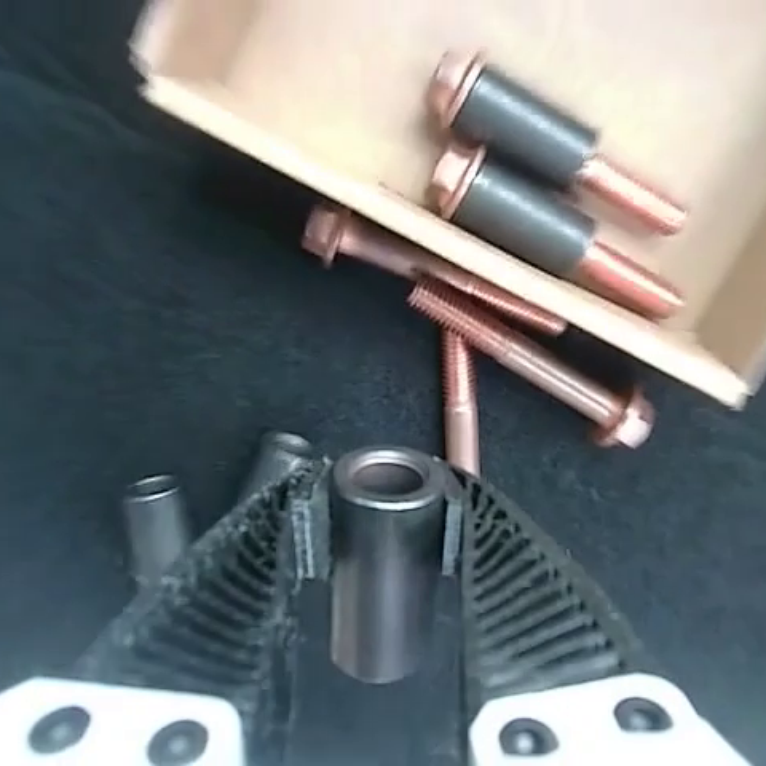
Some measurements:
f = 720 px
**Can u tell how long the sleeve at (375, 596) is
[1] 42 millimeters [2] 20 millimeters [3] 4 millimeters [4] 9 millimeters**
[1]

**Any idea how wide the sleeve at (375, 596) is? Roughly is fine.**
19 millimeters

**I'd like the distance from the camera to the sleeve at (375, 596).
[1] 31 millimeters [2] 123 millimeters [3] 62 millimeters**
[2]

